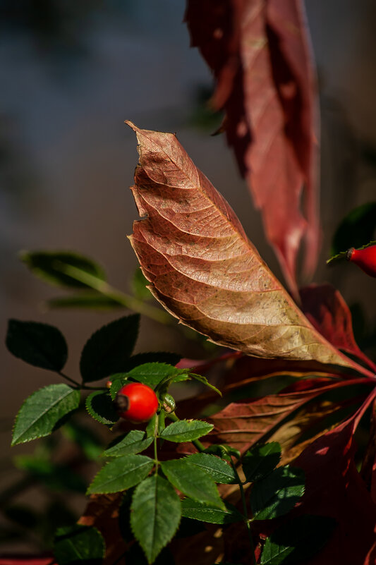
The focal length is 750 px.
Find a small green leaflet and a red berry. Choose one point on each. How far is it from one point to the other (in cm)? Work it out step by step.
Small green leaflet: at (154, 515), depth ≈ 21.3 cm
Red berry: at (136, 402), depth ≈ 22.6 cm
Gap across the image ≈ 3.1 cm
Depth gap = 22.6 - 21.3 = 1.3 cm
Total distance = √(gap across the image² + depth gap²) = √(3.1² + 1.3²) = 3.4 cm
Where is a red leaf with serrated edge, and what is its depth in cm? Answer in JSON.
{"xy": [211, 262], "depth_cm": 25.2}
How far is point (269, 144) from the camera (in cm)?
27.8
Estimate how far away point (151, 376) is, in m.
0.24
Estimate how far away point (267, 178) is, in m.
0.28
